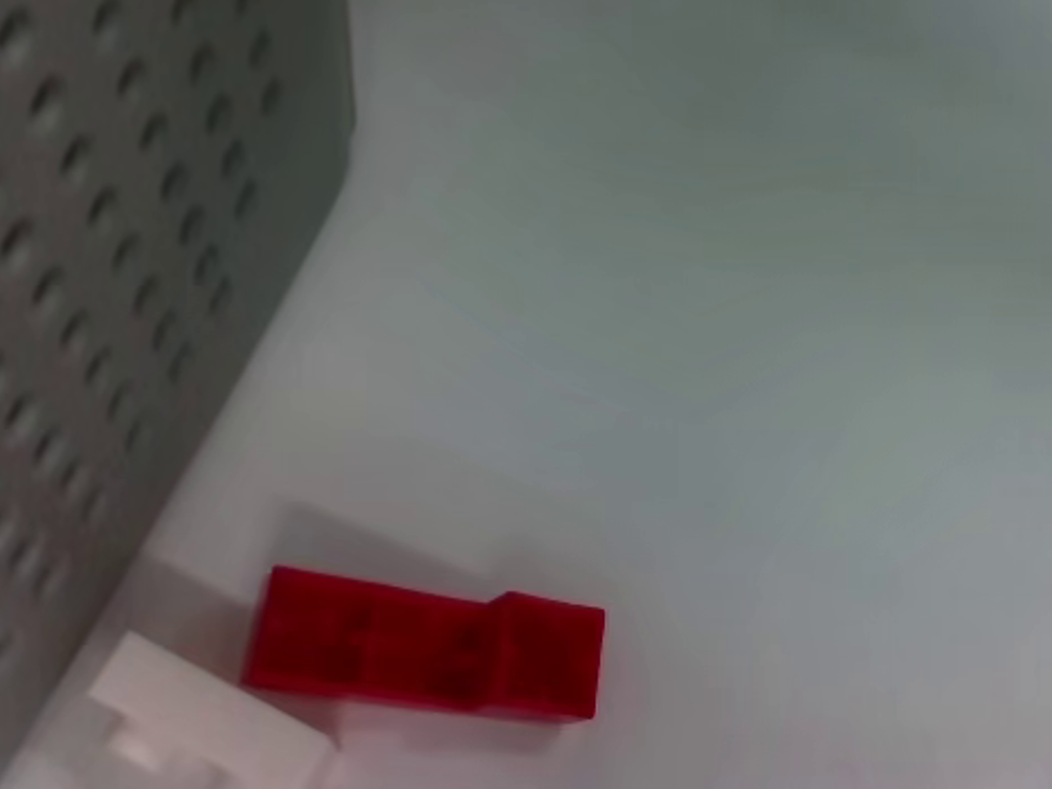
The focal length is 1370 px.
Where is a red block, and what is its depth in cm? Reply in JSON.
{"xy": [425, 641], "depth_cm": 19.4}
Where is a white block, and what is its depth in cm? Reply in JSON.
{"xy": [196, 720], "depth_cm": 18.0}
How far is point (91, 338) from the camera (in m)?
0.150
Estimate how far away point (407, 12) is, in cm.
25.0
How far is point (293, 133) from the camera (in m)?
0.187
